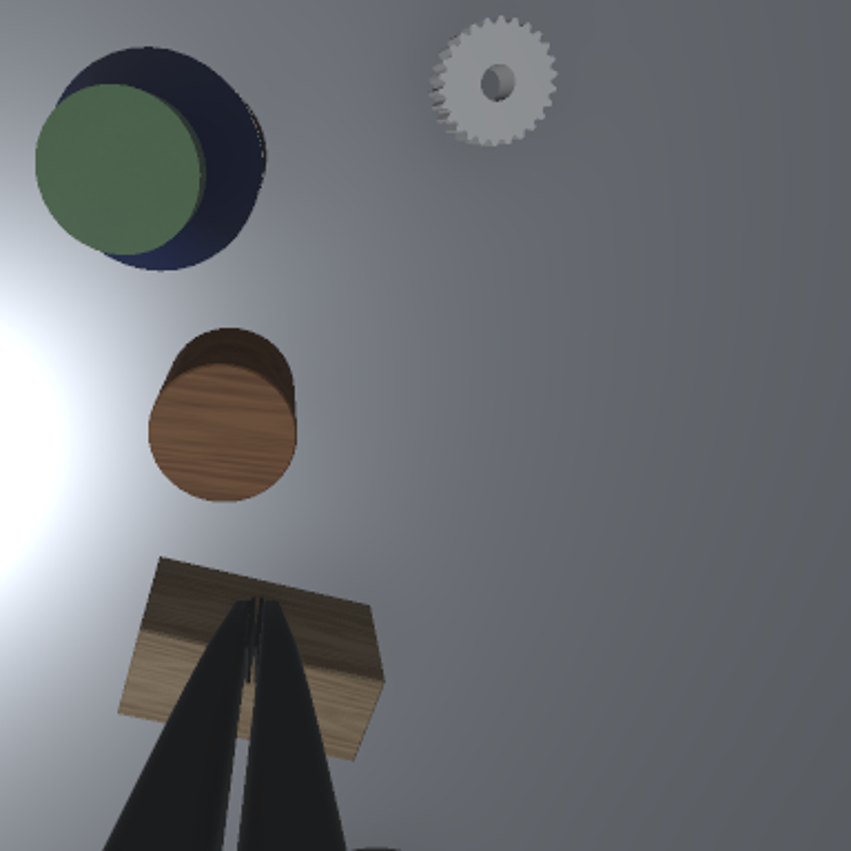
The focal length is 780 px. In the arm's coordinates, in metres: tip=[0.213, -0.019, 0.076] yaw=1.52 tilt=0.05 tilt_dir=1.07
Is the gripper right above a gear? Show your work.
Gear: at (513, 72)
Going straight down, the gripper lands at: (265, 422)
Offset right in the picture ≈ 0.083 m
Offset up in the picture ≈ 0.113 m
Picture right, in the arm's axes = (cos(yaw), sin(yaw)) = (cos(1.52), sin(1.52)) = (0.051, 0.999)
Picture up, in the arm's axes = (-sin(yaw), cos(yaw)) = (-0.999, 0.051)
Move = offset right × picture right + offset up × picture up = 0.083 × (0.051, 0.999) + 0.113 × (-0.999, 0.051) = (-0.109, 0.089) m
New position = tip + move = (0.213, -0.019) + (-0.109, 0.089) = (0.104, 0.070) m
Distance to move = √((-0.109)² + 0.089²) = 0.141 m
Lined up (within 0.02 m)? 0.141 ≥ 0.02, so no
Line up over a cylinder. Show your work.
Cylinder: at (224, 417)
Going straight down, the gripper lands at: (265, 422)
Offset right in the picture ≈ -0.014 m
Offset up in the picture ≈ 0.002 m
Picture right, in the arm's axes = (cos(yaw), sin(yaw)) = (cos(1.52), sin(1.52)) = (0.051, 0.999)
Picture up, in the arm's axes = (-sin(yaw), cos(yaw)) = (-0.999, 0.051)
Move = offset right × picture right + offset up × picture up = -0.014 × (0.051, 0.999) + 0.002 × (-0.999, 0.051) = (-0.003, -0.014) m
New position = tip + move = (0.213, -0.019) + (-0.003, -0.014) = (0.210, -0.033) m
Distance to move = √((-0.003)² + (-0.014)²) = 0.014 m
Lined up before the move (within 0.02 m)? 0.014 < 0.02, so yes
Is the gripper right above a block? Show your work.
Block: at (315, 626)
Going straight down, the gripper lands at: (265, 422)
Offset right in the picture ≈ 0.020 m
Offset up in the picture ≈ -0.100 m
Picture right, in the arm's axes = (cos(yaw), sin(yaw)) = (cos(1.52), sin(1.52)) = (0.051, 0.999)
Picture up, in the arm's axes = (-sin(yaw), cos(yaw)) = (-0.999, 0.051)
Move = offset right × picture right + offset up × picture up = 0.020 × (0.051, 0.999) + (-0.100) × (-0.999, 0.051) = (0.101, 0.015) m
New position = tip + move = (0.213, -0.019) + (0.101, 0.015) = (0.314, -0.004) m
Distance to move = √(0.101² + 0.015²) = 0.102 m
Lined up (within 0.02 m)? 0.102 ≥ 0.02, so no
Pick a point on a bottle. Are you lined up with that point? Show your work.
Bottle: at (151, 160)
Going straight down, the gripper lands at: (265, 422)
Offset right in the picture ≈ -0.019 m
Offset up in the picture ≈ 0.087 m
Picture right, in the arm's axes = (cos(yaw), sin(yaw)) = (cos(1.52), sin(1.52)) = (0.051, 0.999)
Picture up, in the arm's axes = (-sin(yaw), cos(yaw)) = (-0.999, 0.051)
Move = offset right × picture right + offset up × picture up = -0.019 × (0.051, 0.999) + 0.087 × (-0.999, 0.051) = (-0.088, -0.015) m
New position = tip + move = (0.213, -0.019) + (-0.088, -0.015) = (0.125, -0.034) m
Distance to move = √((-0.088)² + (-0.015)²) = 0.089 m
Lined up (within 0.02 m)? 0.089 ≥ 0.02, so no
